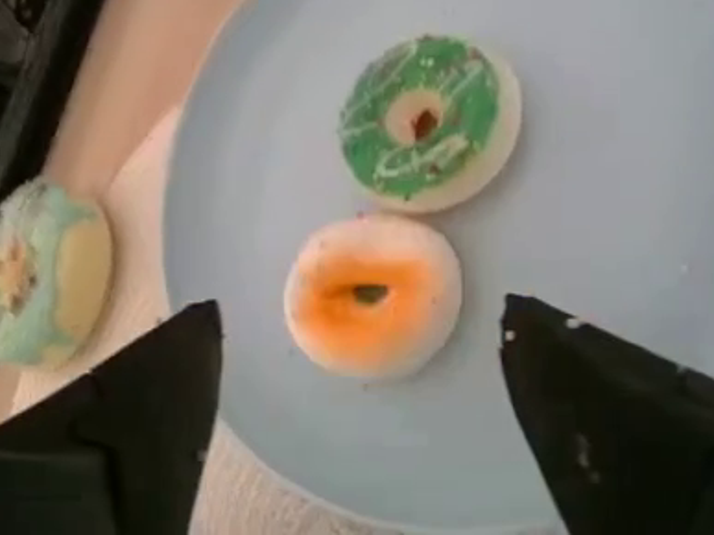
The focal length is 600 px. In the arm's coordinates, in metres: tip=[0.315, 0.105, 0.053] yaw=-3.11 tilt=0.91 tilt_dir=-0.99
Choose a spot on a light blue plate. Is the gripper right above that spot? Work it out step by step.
Light blue plate: at (666, 218)
Spot straight below the gripper: (470, 355)
Offset right in the image ≈ 0.051 m
Offset up in the image ≈ 0.025 m
Image right, in the arm's axes = (cos(yaw), sin(yaw)) = (cos(-3.11), sin(-3.11)) = (-1.000, -0.032)
Image up, in the arm's axes = (-sin(yaw), cos(yaw)) = (0.032, -1.000)
Move = offset right * image right + offset up * image up = 0.051 * (-1.000, -0.032) + 0.025 * (0.032, -1.000) = (-0.050, -0.027) m
Goal = tip + move = (0.315, 0.105) + (-0.050, -0.027) = (0.265, 0.078) m
Distance to move = sqrt((-0.050)^2 + (-0.027)^2) = 0.057 m
Lined up (within 0.02 m)? 0.057 >= 0.02, so no
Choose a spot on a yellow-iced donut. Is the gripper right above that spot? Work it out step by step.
Yellow-iced donut: at (375, 283)
Spot straight below the gripper: (470, 355)
Offset right in the image ≈ -0.017 m
Offset up in the image ≈ 0.019 m
Image right, in the arm's axes = (cos(yaw), sin(yaw)) = (cos(-3.11), sin(-3.11)) = (-1.000, -0.032)
Image up, in the arm's axes = (-sin(yaw), cos(yaw)) = (0.032, -1.000)
Move = offset right * image right + offset up * image up = -0.017 * (-1.000, -0.032) + 0.019 * (0.032, -1.000) = (0.018, -0.018) m
Goal = tip + move = (0.315, 0.105) + (0.018, -0.018) = (0.333, 0.087) m
Distance to move = sqrt(0.018^2 + (-0.018)^2) = 0.025 m
Lined up (within 0.02 m)? 0.025 >= 0.02, so no
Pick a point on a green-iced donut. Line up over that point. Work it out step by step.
Green-iced donut: at (428, 130)
Spot straight below the gripper: (470, 355)
Offset right in the image ≈ 0.002 m
Offset up in the image ≈ 0.058 m
Image right, in the arm's axes = (cos(yaw), sin(yaw)) = (cos(-3.11), sin(-3.11)) = (-1.000, -0.032)
Image up, in the arm's axes = (-sin(yaw), cos(yaw)) = (0.032, -1.000)
Move = offset right * image right + offset up * image up = 0.002 * (-1.000, -0.032) + 0.058 * (0.032, -1.000) = (0.000, -0.058) m
Goal = tip + move = (0.315, 0.105) + (0.000, -0.058) = (0.315, 0.047) m
Distance to move = sqrt(0.000^2 + (-0.058)^2) = 0.058 m
Already lined up (within 0.02 m)? 0.058 >= 0.02, so no
